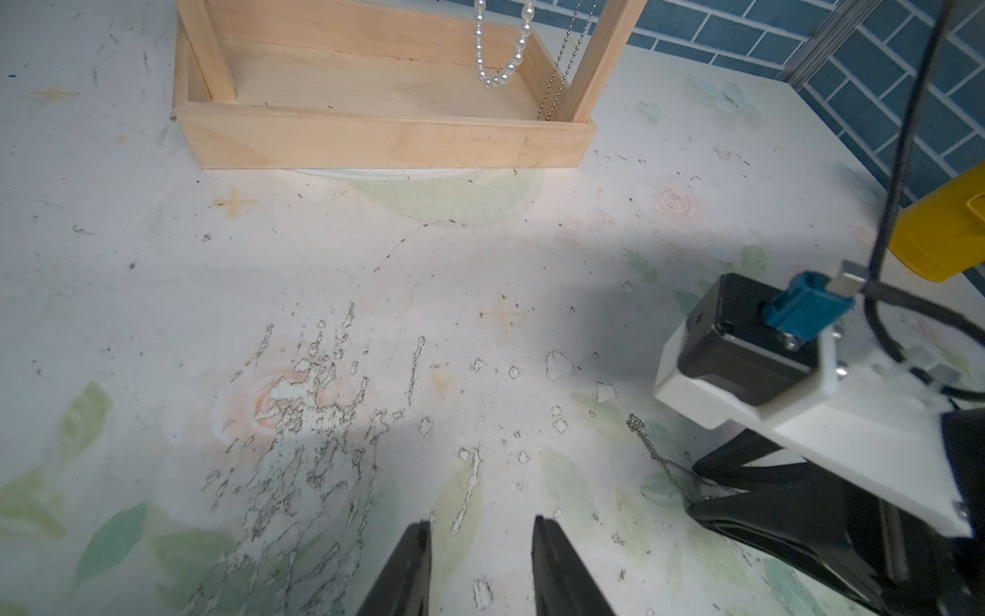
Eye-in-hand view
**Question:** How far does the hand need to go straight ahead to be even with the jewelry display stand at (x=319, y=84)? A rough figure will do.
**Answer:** About 27 cm.

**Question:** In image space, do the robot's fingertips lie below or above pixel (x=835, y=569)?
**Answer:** Above.

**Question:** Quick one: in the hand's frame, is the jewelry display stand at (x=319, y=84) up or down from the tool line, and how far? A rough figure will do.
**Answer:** Up by 13 cm.

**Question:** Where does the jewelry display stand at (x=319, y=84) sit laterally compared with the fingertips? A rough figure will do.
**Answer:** Left by 13 cm.

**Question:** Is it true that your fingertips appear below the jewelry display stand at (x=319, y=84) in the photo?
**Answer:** Yes.

